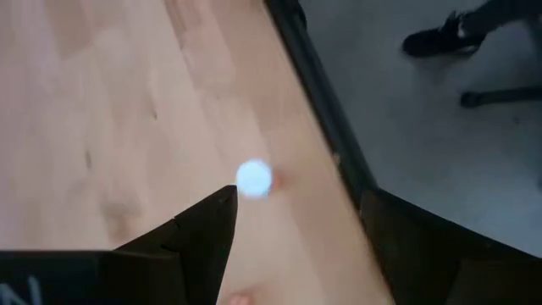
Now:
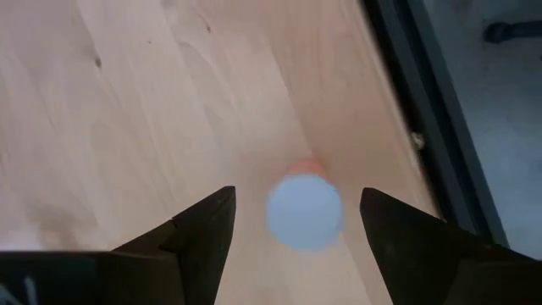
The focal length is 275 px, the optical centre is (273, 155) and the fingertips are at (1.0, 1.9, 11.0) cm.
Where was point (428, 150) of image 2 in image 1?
[341, 164]
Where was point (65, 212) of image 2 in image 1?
[123, 206]
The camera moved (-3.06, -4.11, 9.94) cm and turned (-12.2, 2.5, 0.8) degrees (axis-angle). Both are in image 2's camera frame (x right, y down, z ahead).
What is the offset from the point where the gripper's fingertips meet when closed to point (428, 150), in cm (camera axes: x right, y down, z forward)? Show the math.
Match in image 1: (341, 164)
Lens distortion: small
Corrected for the turn = (341, 164) rotated by (12.2, -2.5, -0.8) degrees = (329, 104)
Parallax in x = 329 - 428 = -99 px
Pixels from centre = 329 - 273 = 56 px
Depth = (focal length * move right - pixels from centre * move ahead) / parallax = (275 * (-3.06) - 56 * 9.94) / (-99) = (-841.5 - 556.64) / (-99) = -1398.14 / (-99) = 14.1 cm
Right of the camera = (x - centre x) * depth / focal length = (428 - 273) * 14.1 / 275 = 7.9 cm
Down from the camera = (y - centre y) * depth / focal length = (150 - 155) * 14.1 / 275 = -0.3 cm
Offset = (right, down, depth) - fingertips = (7.9, -0.3, 14.1) - (1.0, 1.9, 11.0) = (6.9, -2.2, 3.1) cm
Between the fingers? no
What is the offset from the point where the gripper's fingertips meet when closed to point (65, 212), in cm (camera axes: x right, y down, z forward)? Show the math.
Match in image 1: (123, 206)
Lens distortion: small
Corrected for the turn = (123, 206) rotated by (12.2, -2.5, -0.8) degrees = (110, 150)
Parallax in y = 150 - 212 = -62 px
Pixels from centre = 150 - 155 = -5 px
Depth = (focal length * move down - pixels from centre * move ahead) / parallax = (275 * (-4.11) - (-5) * 9.94) / (-62) = (-1130.25 - (-49.7)) / (-62) = -1080.55 / (-62) = 17.4 cm
Right of the camera = (x - centre x) * depth / focal length = (65 - 273) * 17.4 / 275 = -13.2 cm
Down from the camera = (y - centre y) * depth / focal length = (212 - 155) * 17.4 / 275 = 3.6 cm
Offset = (right, down, depth) - fingertips = (-13.2, 3.6, 17.4) - (1.0, 1.9, 11.0) = (-14.2, 1.7, 6.4) cm
Between the fingers? no
